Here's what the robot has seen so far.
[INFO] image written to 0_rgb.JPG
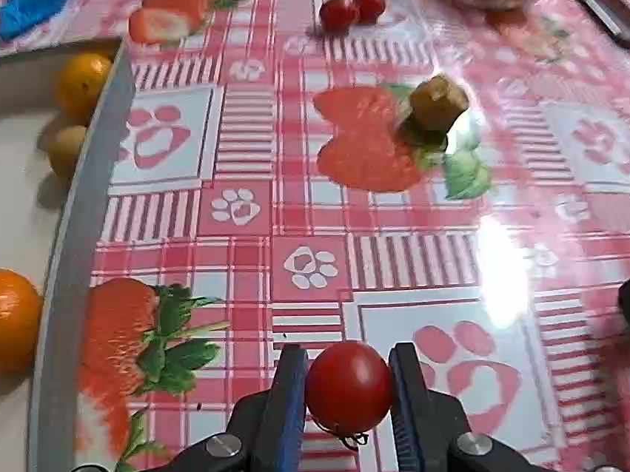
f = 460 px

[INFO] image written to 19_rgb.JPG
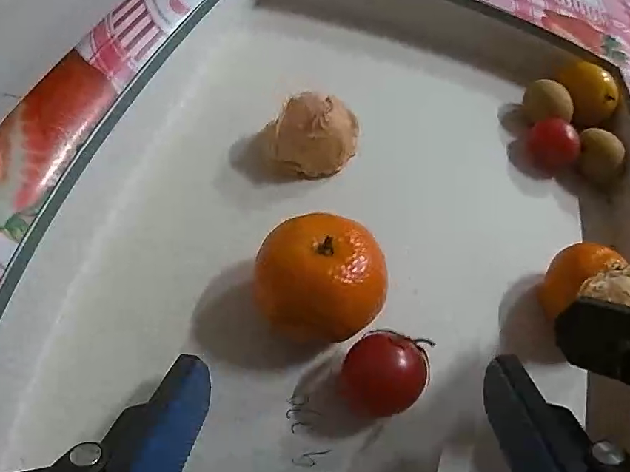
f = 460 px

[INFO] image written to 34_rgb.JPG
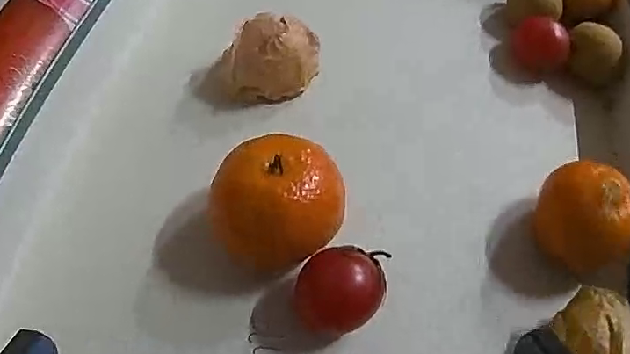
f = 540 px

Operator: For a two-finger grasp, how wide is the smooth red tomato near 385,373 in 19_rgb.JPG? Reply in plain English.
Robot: 0.9 inches wide.
